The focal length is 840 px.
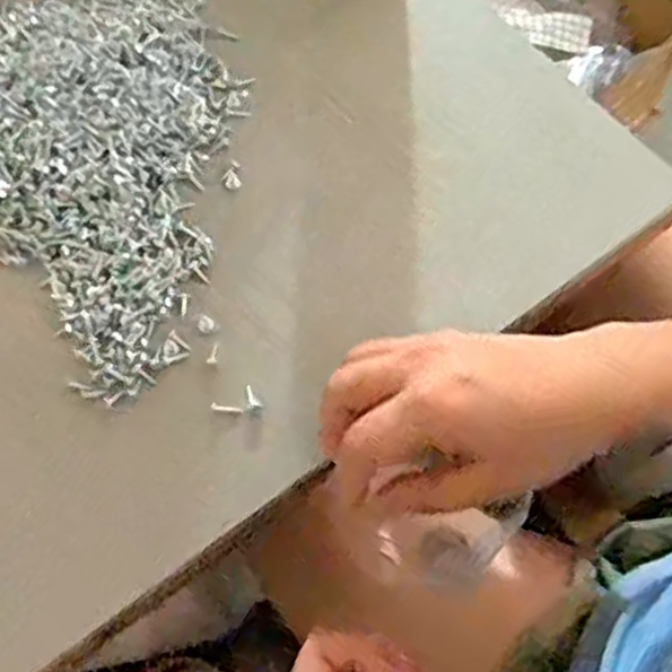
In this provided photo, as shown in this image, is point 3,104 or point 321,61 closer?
point 3,104

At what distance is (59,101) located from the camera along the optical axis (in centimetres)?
47.0

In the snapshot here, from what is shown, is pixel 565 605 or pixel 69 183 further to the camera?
pixel 565 605

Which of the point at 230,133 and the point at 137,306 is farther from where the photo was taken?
the point at 230,133

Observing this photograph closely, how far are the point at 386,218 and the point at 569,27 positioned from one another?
2.098 ft

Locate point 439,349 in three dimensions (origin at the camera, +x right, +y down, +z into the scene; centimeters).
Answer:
(4.5, 0.5, 37.6)

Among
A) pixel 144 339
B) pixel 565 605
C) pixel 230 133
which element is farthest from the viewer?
pixel 565 605

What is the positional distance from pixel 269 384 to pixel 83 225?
5.57 inches

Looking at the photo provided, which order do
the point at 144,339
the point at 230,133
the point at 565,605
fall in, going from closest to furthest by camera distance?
the point at 144,339, the point at 230,133, the point at 565,605

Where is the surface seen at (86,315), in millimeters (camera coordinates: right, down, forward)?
(-140, -12, 459)

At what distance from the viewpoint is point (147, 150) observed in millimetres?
486

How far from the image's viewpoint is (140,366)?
45.3 centimetres

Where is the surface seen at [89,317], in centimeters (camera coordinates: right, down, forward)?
(-13.7, -1.0, 45.9)

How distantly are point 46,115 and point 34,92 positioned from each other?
0.73 inches

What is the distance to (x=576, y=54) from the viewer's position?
103.9 cm

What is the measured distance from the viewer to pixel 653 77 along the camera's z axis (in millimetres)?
1044

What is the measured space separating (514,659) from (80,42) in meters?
0.48

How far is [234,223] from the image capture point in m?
0.49

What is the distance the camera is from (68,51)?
0.48 m

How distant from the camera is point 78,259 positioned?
1.533ft

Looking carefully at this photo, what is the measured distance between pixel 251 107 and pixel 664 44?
27.56 inches

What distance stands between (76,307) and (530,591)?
36.7 cm

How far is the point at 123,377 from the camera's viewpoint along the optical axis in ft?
1.48
